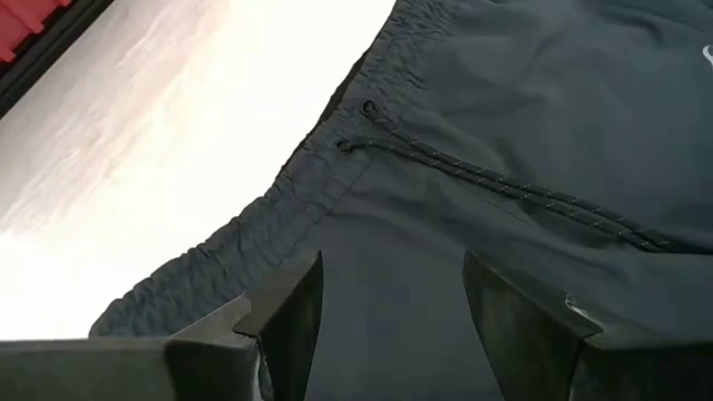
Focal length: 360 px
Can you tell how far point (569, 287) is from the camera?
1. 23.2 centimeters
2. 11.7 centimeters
1

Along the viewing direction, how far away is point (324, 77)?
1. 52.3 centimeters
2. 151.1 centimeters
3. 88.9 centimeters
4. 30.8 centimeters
4

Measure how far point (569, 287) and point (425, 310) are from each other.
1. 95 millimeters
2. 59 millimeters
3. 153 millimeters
1

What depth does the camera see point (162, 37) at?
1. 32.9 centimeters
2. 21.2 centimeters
1

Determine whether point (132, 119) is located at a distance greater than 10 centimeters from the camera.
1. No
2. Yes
2

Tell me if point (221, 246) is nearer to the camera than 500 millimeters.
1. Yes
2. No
1

